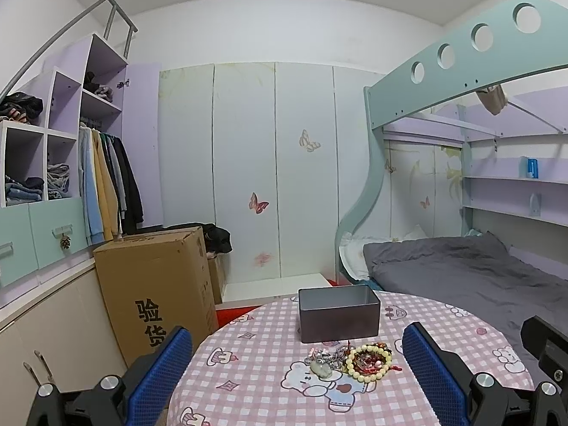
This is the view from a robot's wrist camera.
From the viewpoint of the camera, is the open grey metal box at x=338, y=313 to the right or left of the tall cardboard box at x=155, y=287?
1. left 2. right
2. right
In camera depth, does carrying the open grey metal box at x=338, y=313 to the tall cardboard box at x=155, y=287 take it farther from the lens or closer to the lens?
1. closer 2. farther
2. farther
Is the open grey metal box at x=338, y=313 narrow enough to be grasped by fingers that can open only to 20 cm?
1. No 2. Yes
2. Yes
